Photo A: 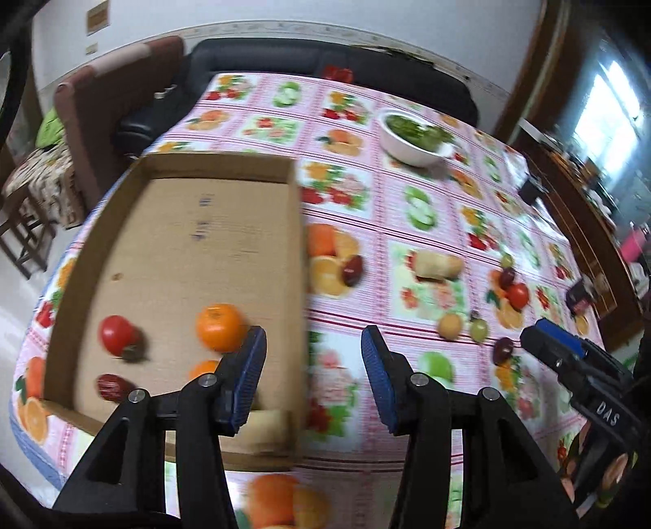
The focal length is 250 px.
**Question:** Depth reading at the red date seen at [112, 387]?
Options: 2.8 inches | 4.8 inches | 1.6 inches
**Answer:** 4.8 inches

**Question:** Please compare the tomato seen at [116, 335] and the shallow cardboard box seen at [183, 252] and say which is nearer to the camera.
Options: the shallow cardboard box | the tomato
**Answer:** the tomato

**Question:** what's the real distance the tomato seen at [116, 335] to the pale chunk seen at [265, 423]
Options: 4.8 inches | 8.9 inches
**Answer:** 4.8 inches

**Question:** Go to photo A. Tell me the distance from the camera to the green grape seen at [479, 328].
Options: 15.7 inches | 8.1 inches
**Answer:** 8.1 inches

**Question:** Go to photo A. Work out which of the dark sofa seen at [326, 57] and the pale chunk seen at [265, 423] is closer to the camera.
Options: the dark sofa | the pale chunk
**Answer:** the pale chunk

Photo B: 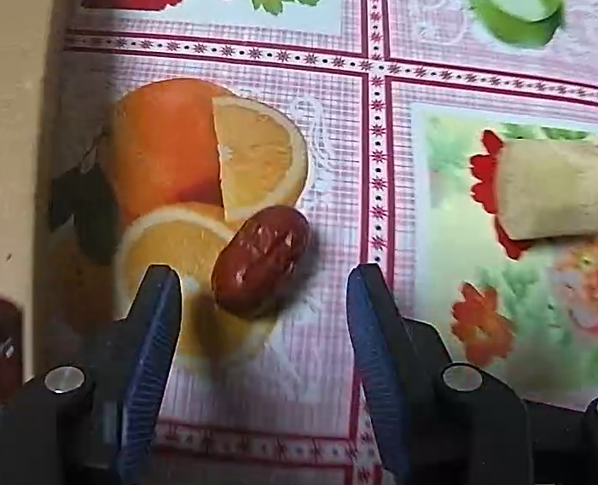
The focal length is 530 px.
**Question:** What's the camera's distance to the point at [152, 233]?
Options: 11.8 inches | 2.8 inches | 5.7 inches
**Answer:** 5.7 inches

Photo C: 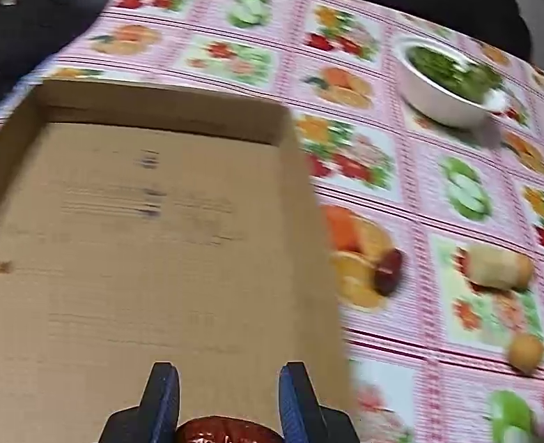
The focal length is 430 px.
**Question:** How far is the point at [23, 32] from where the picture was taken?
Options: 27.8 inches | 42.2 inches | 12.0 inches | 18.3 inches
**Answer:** 42.2 inches

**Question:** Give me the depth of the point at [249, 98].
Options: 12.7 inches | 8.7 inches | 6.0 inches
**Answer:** 12.7 inches

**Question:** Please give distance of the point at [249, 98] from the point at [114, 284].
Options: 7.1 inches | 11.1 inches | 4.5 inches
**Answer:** 7.1 inches

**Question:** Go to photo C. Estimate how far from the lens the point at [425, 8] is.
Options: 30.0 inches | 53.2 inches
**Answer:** 53.2 inches

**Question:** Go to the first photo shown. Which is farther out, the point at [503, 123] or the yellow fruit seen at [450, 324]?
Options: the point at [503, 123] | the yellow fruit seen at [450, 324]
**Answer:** the point at [503, 123]

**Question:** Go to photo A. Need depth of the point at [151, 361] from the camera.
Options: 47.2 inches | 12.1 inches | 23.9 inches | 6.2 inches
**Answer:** 6.2 inches

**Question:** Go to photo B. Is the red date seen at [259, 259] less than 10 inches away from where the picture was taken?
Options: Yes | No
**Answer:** Yes

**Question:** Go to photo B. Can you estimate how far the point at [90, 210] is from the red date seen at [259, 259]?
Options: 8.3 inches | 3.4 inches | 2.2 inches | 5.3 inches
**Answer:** 2.2 inches

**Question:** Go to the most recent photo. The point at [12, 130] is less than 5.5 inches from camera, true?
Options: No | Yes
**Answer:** No

